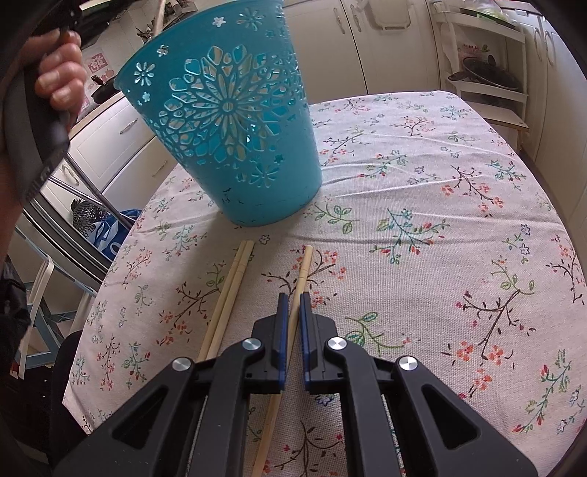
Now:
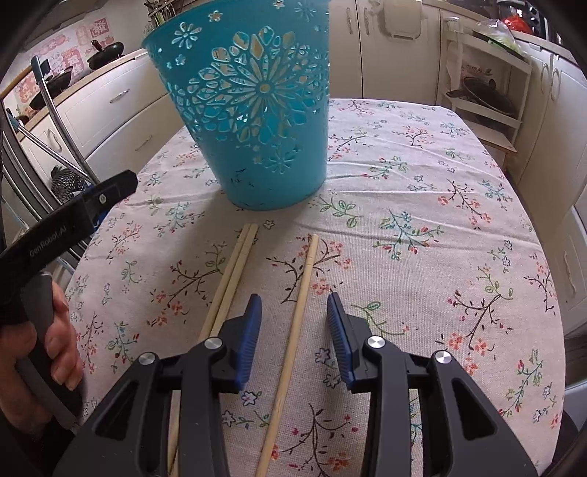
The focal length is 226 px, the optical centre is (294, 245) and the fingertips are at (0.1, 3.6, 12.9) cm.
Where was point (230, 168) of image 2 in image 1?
[218, 189]
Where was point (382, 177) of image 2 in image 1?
[380, 174]
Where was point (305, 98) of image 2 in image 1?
[274, 107]
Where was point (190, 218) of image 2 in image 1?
[194, 241]
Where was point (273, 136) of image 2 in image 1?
[249, 151]
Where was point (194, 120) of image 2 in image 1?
[175, 149]
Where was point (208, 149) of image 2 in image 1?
[194, 173]
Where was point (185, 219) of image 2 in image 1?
[190, 242]
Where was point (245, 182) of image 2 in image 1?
[234, 200]
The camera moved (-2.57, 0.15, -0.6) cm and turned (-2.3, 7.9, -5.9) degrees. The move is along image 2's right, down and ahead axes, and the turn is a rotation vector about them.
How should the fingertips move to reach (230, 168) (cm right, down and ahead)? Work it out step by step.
Match in image 1: (218, 189)
Lens distortion: small
With the camera's turn undone = (218, 189) rotated by (2.3, -7.9, 5.9) degrees = (188, 166)
Disparity in x = 188 - 230 = -42 px
Pixels from centre = 188 - 294 = -106 px
Depth = (focal length * move right - pixels from centre * move ahead) / disparity = (226 * (-2.57) - (-106) * (-0.6)) / (-42) = (-580.82 - 63.6) / (-42) = -644.42 / (-42) = 15.3 cm
Right of the camera ~ -4.7 cm
Down from the camera ~ -5.6 cm
From the fingertips = (right, down, depth) - fingertips = (-4.7, -5.6, 15.3) - (0.1, 3.6, 12.9) = (-4.8, -9.2, 2.4) cm
If I closed now, would that point be between the fingertips? no
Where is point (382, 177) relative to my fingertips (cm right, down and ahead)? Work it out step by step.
Match in image 1: (380, 174)
Lens distortion: small
With the camera's turn undone = (380, 174) rotated by (2.3, -7.9, 5.9) degrees = (354, 175)
Disparity in x = 354 - 382 = -28 px
Pixels from centre = 354 - 294 = 60 px
Depth = (focal length * move right - pixels from centre * move ahead) / disparity = (226 * (-2.57) - 60 * (-0.6)) / (-28) = (-580.82 - (-36)) / (-28) = -544.82 / (-28) = 19.5 cm
Right of the camera ~ 8.3 cm
Down from the camera ~ -6.5 cm
From the fingertips = (right, down, depth) - fingertips = (8.3, -6.5, 19.5) - (0.1, 3.6, 12.9) = (8.2, -10.1, 6.6) cm
If I closed now, would that point be between the fingertips? no
